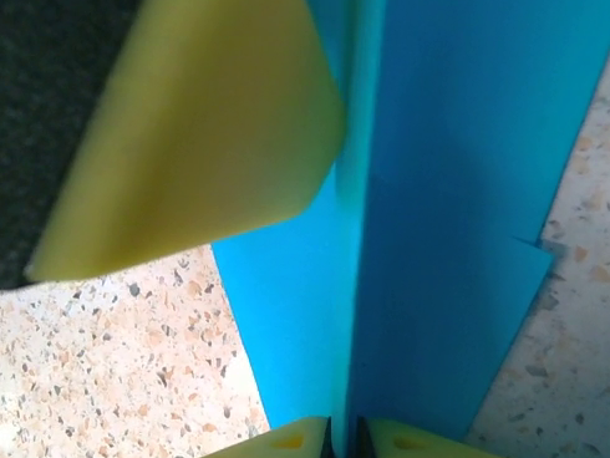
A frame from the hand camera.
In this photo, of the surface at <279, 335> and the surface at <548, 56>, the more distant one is the surface at <279, 335>.
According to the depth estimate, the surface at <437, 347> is 85 mm from the camera.
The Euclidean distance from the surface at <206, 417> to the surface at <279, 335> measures 29 mm.
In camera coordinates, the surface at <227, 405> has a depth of 111 mm.
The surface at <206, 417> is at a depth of 113 mm.
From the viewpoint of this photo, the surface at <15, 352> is 153 mm away.
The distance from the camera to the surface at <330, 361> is 98 mm.
